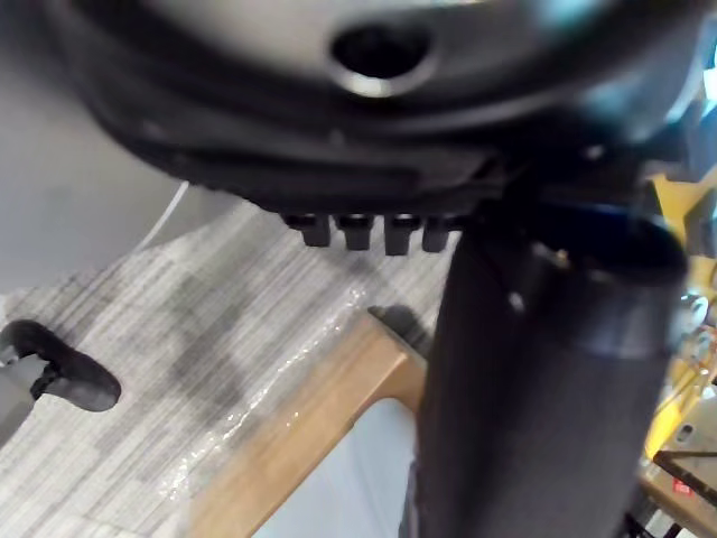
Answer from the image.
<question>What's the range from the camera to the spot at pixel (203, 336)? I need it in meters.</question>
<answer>That's 0.630 m.</answer>
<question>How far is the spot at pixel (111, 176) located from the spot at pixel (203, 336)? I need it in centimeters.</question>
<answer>~59.9 cm</answer>
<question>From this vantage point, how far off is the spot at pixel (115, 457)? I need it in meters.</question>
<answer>0.644 m or so.</answer>
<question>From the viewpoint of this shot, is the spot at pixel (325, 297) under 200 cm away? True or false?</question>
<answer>True.</answer>
